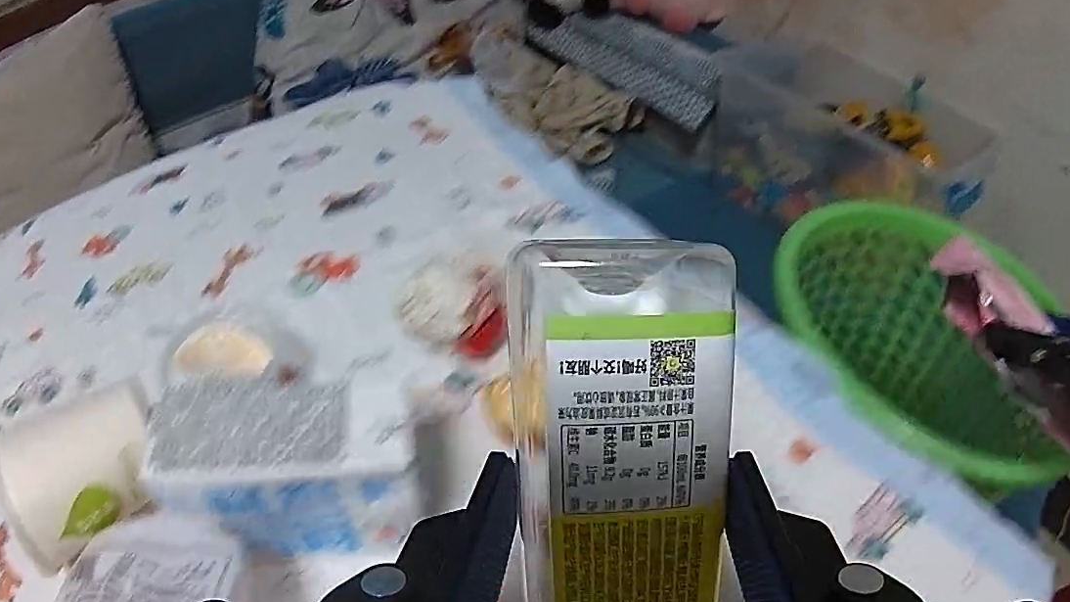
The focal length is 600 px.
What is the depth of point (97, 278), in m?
0.32
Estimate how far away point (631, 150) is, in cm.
114.1
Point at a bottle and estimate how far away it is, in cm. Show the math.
Location: (627, 491)
Edges: (520, 525), (722, 525)
Size in the image = 722 - 520 = 202 px
Physical size ≈ 3.9 cm
Distance from the camera = focal length · physical size / size in the image = 600 · 3.9 / 202 = 11.6 cm
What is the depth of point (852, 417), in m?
0.30
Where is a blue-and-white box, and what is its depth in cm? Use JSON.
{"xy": [275, 463], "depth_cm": 17.8}
